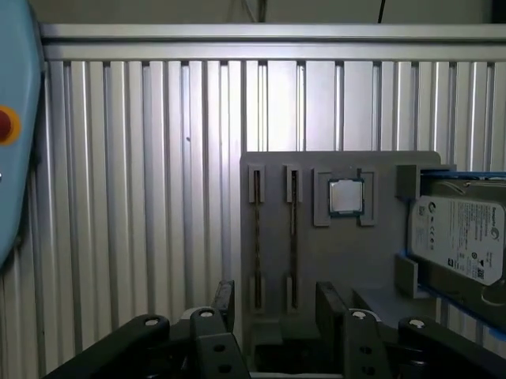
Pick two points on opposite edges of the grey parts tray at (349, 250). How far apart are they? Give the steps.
True size ≈ 16.7 cm
Edges: (241, 249), (402, 249)
Apparent size = 402 - 241 = 161 px
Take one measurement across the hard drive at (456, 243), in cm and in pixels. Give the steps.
True size ≈ 10.6 cm
Edges: (456, 172), (456, 305)
Apparent size = 305 - 172 = 133 px
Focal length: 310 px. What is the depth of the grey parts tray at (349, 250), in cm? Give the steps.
Depth = focal length · true size / apparent size = 310 · 16.7 / 161 = 32.2 cm
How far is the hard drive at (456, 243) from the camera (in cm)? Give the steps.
Depth = focal length · true size / apparent size = 310 · 10.6 / 133 = 24.7 cm
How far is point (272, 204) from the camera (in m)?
0.316
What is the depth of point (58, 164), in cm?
32.1
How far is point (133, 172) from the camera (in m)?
0.322
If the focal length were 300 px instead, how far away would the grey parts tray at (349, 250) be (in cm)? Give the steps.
Depth = focal length · true size / apparent size = 300 · 16.7 / 161 = 31.1 cm
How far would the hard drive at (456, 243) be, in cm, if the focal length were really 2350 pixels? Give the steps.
Depth = focal length · true size / apparent size = 2350 · 10.6 / 133 = 187.3 cm
